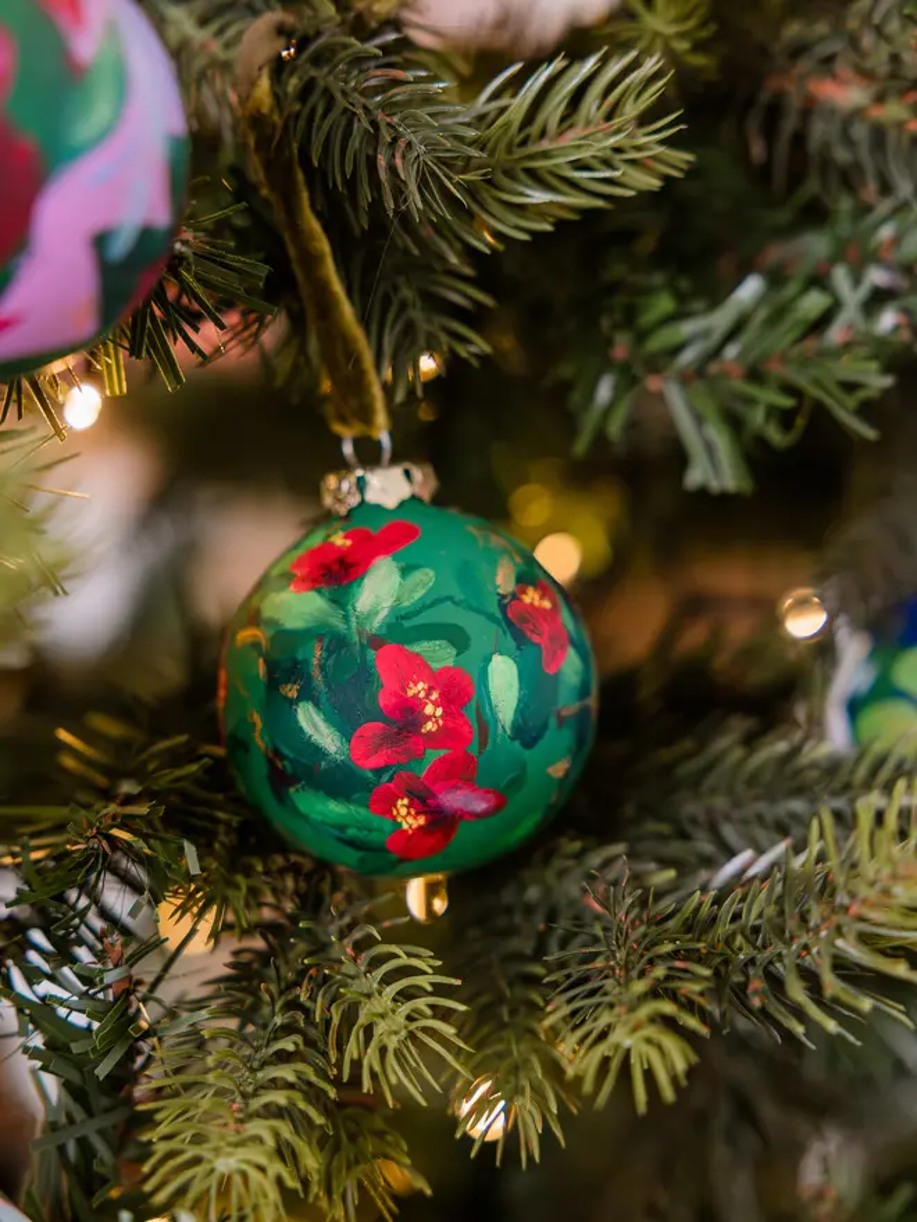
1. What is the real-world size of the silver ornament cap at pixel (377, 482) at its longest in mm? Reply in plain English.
The length of the silver ornament cap at pixel (377, 482) is about 26 mm.
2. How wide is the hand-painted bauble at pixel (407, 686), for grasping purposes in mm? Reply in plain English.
The real width of the hand-painted bauble at pixel (407, 686) is roughly 77 mm.
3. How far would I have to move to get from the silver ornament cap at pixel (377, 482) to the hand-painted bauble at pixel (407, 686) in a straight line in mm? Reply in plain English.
Taking depth into account, the silver ornament cap at pixel (377, 482) and the hand-painted bauble at pixel (407, 686) are 54 mm apart.
